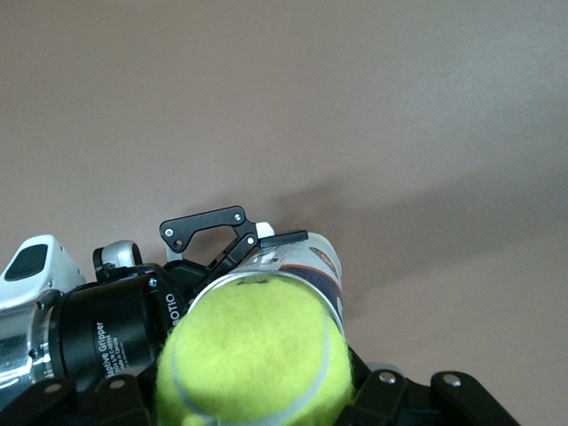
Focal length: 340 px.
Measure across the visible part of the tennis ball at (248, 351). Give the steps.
Real size ≈ 6.3 cm
Endpoints: (162, 351), (348, 351)
Apparent size = 348 - 162 = 186 px
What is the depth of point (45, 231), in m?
0.427
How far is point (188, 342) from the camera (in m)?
0.111
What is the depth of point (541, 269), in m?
0.334
